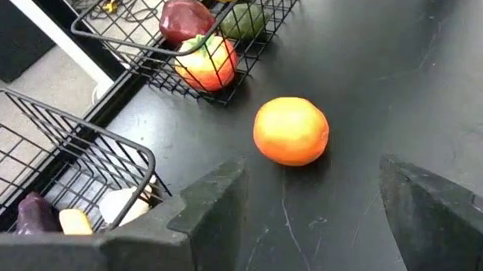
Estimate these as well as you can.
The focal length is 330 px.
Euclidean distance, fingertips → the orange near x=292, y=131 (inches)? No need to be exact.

~8 inches.

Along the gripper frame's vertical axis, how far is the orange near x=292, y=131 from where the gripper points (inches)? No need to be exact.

3 inches down.

